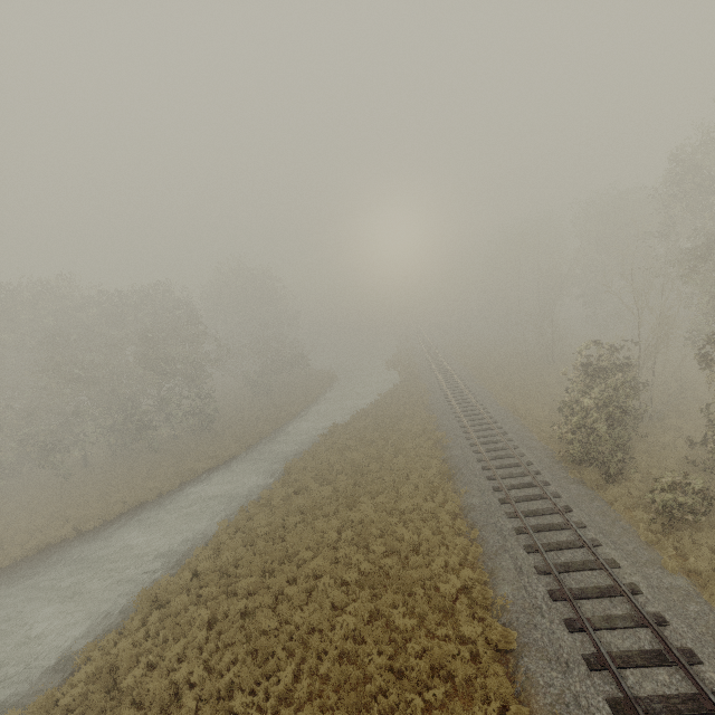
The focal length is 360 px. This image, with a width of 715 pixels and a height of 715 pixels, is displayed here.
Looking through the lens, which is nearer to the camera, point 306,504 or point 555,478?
point 555,478

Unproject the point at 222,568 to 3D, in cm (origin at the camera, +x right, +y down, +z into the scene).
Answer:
(-580, 908, 1541)

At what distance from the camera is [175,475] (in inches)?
1010

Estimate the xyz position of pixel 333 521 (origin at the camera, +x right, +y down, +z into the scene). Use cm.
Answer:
(-112, 764, 1669)

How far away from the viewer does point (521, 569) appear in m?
11.9

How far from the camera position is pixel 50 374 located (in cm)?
2548

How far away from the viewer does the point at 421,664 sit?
9.59 metres

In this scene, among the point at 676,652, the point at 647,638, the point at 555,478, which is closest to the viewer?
the point at 676,652

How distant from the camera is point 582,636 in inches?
370

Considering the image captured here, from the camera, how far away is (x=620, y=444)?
1622 cm

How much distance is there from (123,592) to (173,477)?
1069 centimetres

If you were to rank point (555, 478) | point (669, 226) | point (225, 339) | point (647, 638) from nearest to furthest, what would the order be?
point (647, 638), point (555, 478), point (669, 226), point (225, 339)

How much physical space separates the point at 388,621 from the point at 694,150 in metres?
29.8

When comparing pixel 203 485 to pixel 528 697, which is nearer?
pixel 528 697

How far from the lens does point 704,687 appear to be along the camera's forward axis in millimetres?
7672

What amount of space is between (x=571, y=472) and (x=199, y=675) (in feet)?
54.1

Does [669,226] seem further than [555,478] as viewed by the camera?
Yes

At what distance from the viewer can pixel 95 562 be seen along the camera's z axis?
18047 millimetres

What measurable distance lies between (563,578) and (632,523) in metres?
4.74

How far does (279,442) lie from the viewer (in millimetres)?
29828

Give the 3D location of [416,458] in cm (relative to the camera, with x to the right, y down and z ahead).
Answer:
(362, 624, 2205)
